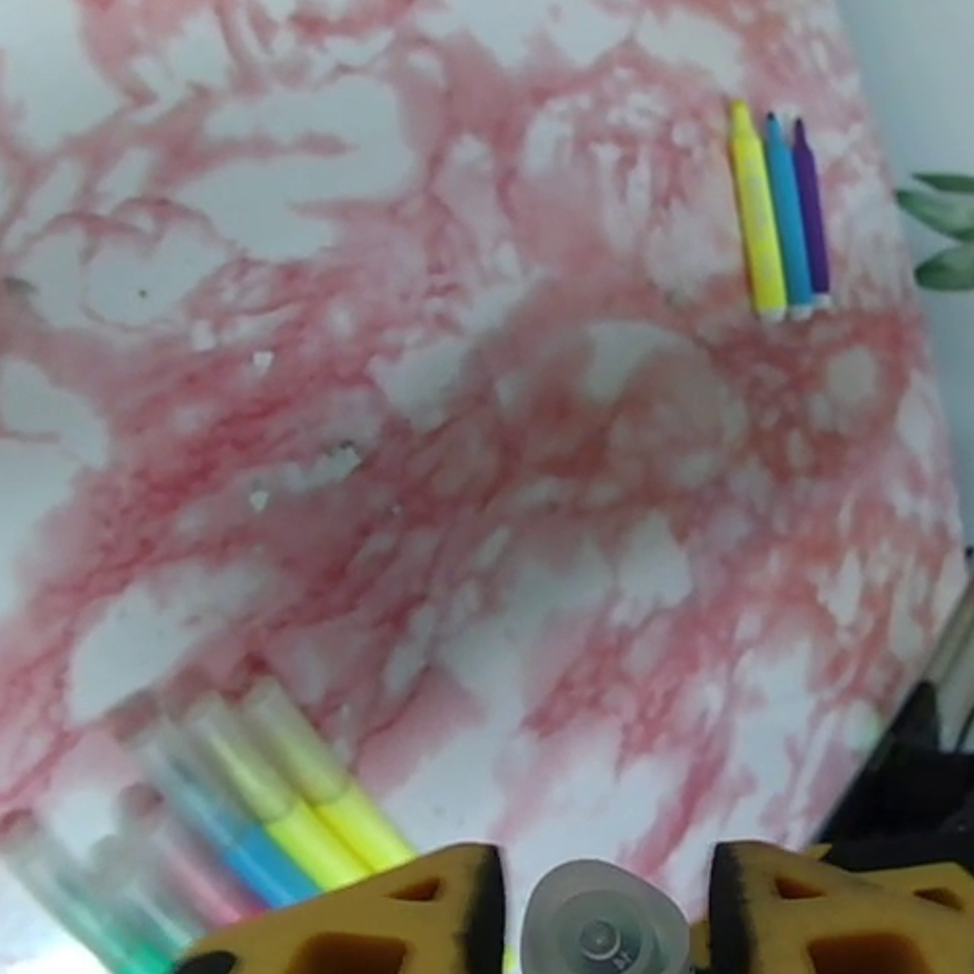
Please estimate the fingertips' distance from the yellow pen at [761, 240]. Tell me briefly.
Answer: 36.8 cm in a straight line.
